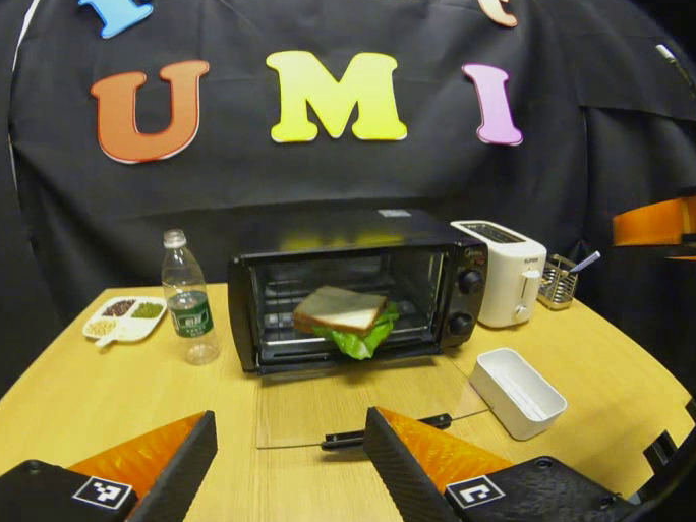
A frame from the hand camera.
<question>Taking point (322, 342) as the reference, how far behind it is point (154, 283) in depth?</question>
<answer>About 11.0 inches.</answer>
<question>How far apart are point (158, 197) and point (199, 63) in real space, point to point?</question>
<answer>About 16.0 inches.</answer>
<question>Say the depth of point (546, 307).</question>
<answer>About 22.9 inches.</answer>
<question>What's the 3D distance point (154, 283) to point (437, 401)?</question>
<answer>About 27.7 inches.</answer>
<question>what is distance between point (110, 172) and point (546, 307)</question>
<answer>About 41.0 inches.</answer>
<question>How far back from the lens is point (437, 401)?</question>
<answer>About 14.2 inches.</answer>
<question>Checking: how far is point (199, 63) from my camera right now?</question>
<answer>About 23.6 inches.</answer>
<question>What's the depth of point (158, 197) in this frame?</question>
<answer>About 25.8 inches.</answer>
